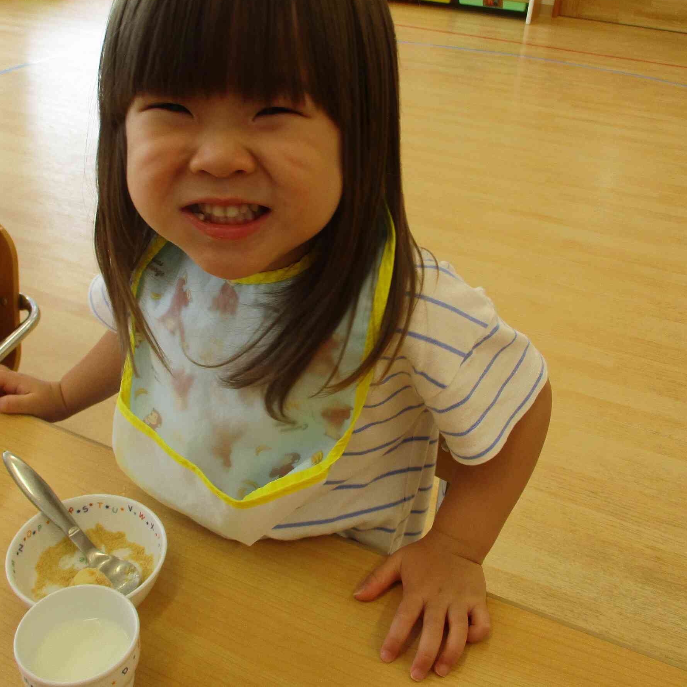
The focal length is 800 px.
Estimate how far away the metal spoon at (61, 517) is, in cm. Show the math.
Edge pixels: (2, 457), (138, 586)
Actual size across the view: about 13.4 cm
Size in the image = sqrt((138 - 2)^2 + (586 - 457)^2) = 187 px
Depth = focal length * actual size / size in the image = 800 * 13.4 / 187 = 57.3 cm
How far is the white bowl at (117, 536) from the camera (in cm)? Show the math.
Edge pixels: (6, 550), (167, 549)
Actual size across the view: about 11.5 cm
Size in the image = sqrt((167 - 6)^2 + (550 - 549)^2) = 161 px
Depth = focal length * actual size / size in the image = 800 * 11.5 / 161 = 57.1 cm
